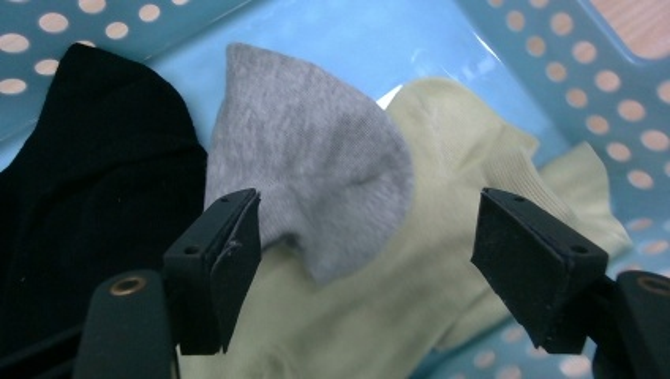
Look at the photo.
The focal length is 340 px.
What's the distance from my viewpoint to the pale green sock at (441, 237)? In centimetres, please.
14.7 cm.
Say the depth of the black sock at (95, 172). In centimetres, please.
12.8 cm.
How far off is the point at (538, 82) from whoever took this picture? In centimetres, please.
16.6 cm.
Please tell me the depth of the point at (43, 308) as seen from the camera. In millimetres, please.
128 mm.
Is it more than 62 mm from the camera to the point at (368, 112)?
Yes.
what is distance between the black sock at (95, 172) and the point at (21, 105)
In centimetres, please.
5.1 cm.
